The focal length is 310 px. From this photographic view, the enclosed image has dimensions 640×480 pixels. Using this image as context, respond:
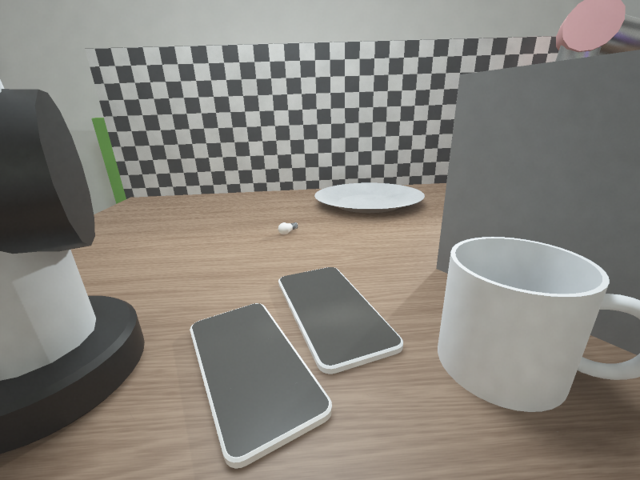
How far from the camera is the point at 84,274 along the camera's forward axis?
411 millimetres

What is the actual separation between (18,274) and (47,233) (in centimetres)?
3.5

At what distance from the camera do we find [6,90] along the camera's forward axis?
0.175 meters

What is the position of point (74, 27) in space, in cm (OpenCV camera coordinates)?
(-158.6, -137.3, 197.7)

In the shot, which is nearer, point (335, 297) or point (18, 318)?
point (18, 318)

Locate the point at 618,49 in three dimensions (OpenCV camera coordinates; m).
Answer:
(0.567, -0.363, 0.581)

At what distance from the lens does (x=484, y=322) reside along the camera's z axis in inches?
7.68

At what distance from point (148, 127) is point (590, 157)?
2.808ft

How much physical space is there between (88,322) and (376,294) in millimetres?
264

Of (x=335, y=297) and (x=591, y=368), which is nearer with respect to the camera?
(x=591, y=368)

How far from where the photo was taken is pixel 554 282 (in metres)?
0.234

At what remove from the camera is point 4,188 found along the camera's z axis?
0.159 m

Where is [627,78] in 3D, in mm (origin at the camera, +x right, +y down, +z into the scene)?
(215, -113, 214)

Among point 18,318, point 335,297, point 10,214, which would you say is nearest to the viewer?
point 10,214

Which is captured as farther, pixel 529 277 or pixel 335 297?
pixel 335 297

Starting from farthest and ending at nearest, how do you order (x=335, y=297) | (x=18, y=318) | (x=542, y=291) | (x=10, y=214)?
(x=335, y=297) → (x=542, y=291) → (x=18, y=318) → (x=10, y=214)

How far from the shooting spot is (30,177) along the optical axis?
164 millimetres

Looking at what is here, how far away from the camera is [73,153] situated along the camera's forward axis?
232 millimetres

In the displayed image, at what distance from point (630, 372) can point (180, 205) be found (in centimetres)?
77.3

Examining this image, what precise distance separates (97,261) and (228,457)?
1.307 ft

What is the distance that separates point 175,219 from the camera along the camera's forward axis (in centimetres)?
62.5

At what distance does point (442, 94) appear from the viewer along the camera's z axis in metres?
0.772

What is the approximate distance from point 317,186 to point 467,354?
67.9 cm
